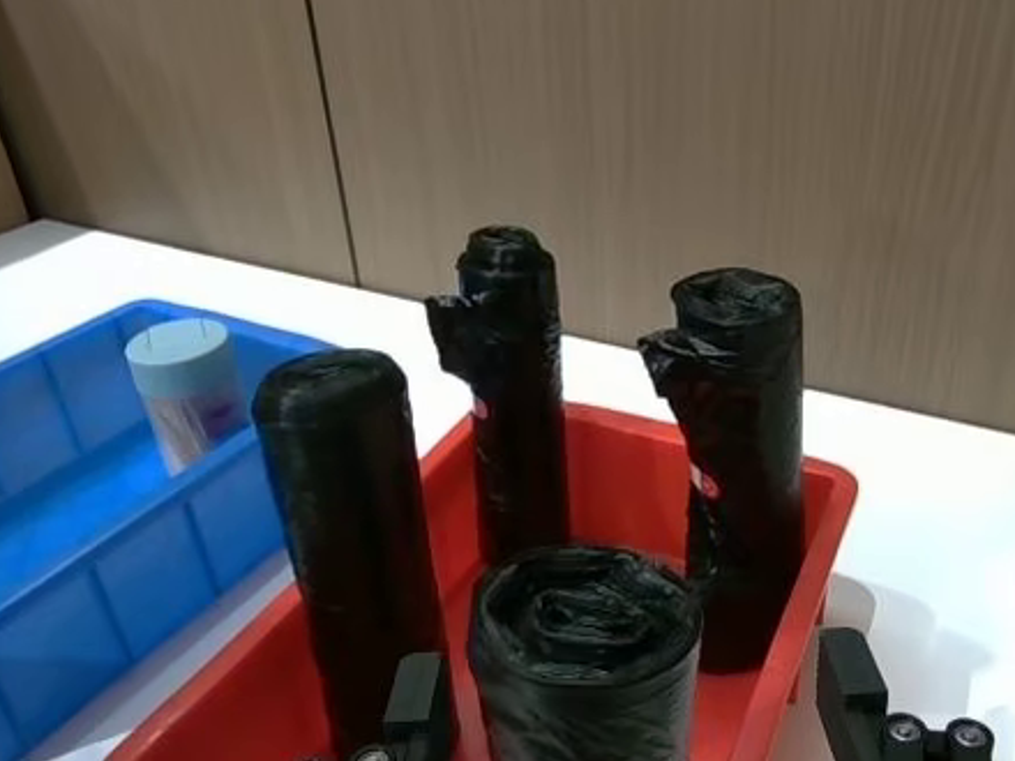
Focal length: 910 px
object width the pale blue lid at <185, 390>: 46 mm
